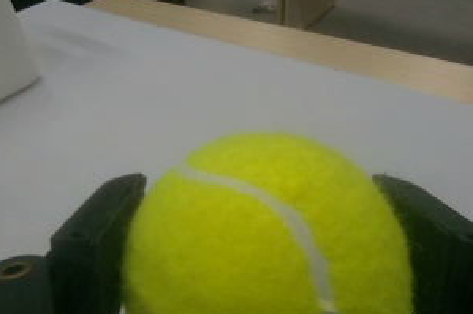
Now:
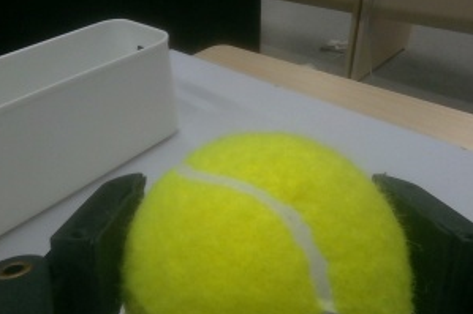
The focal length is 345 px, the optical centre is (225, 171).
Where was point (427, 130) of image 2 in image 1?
[313, 60]
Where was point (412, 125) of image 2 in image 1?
[298, 56]
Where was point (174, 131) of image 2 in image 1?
[36, 79]
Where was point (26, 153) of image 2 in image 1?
out of view
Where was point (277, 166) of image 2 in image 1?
moved
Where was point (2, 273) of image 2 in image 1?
on the gripper
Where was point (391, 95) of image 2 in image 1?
[282, 30]
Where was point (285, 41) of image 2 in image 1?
[217, 4]
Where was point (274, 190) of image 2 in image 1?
moved
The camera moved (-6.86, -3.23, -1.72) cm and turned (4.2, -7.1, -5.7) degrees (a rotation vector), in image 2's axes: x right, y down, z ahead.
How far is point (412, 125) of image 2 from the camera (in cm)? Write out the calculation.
Match in image 1: (298, 56)
Lens distortion: small
Without the rotation = (298, 56) rotated by (-4.2, 7.1, 5.7) degrees = (352, 90)
Shift in x = 352 - 412 = -60 px
Pixels from centre = 352 - 225 = 127 px
Depth = (focal length * move right - pixels from centre * move ahead) / shift = (345 * (-6.86) - 127 * (-1.72)) / (-60) = (-2366.7 - (-218.44)) / (-60) = -2148.26 / (-60) = 35.8 cm
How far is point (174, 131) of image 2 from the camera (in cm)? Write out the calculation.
Match in image 1: (36, 79)
Lens distortion: small
Without the rotation = (36, 79) rotated by (-4.2, 7.1, 5.7) degrees = (99, 95)
Shift in x = 99 - 174 = -75 px
Pixels from centre = 99 - 225 = -126 px
Depth = (focal length * move right - pixels from centre * move ahead) / shift = (345 * (-6.86) - (-126) * (-1.72)) / (-75) = (-2366.7 - 216.72) / (-75) = -2583.42 / (-75) = 34.4 cm
